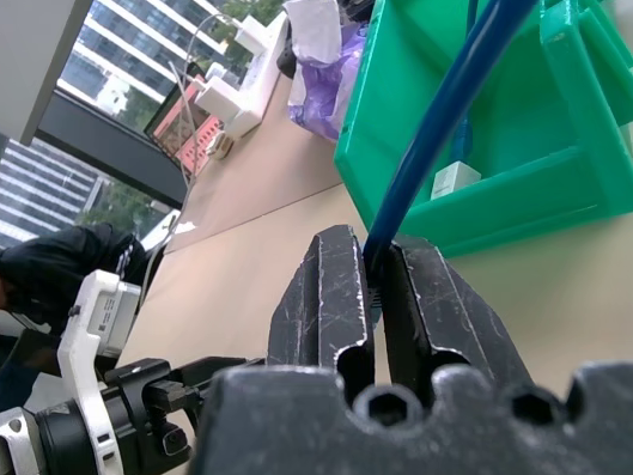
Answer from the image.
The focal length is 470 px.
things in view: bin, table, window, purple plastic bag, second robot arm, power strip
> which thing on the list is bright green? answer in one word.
bin
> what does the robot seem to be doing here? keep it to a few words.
moving a blue stick-like object
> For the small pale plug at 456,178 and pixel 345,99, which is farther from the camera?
pixel 345,99
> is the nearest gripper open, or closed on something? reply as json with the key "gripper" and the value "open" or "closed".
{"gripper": "closed"}
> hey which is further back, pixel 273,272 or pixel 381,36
pixel 273,272
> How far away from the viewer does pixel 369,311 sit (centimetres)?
7 centimetres
